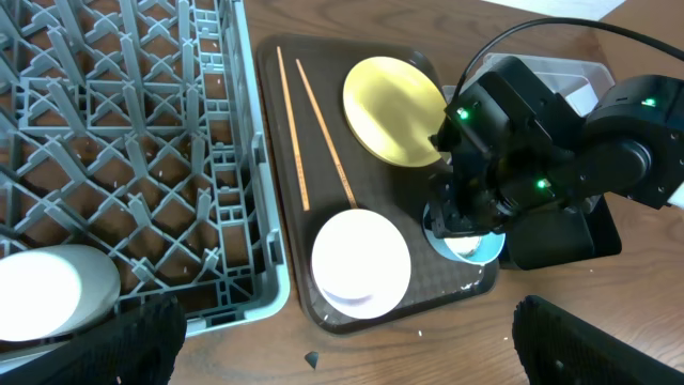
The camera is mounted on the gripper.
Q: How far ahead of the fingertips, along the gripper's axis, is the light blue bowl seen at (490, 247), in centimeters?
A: 32.4 cm in the pointing direction.
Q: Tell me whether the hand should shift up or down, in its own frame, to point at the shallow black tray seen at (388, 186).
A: Shift down.
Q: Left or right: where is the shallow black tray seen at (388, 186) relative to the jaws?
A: Right, that's it.
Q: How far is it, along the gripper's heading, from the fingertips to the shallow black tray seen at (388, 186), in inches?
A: Still 14.6 in.
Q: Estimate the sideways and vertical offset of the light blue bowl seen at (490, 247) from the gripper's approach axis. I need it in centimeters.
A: You'd move 20.0 cm right and 20.4 cm down.
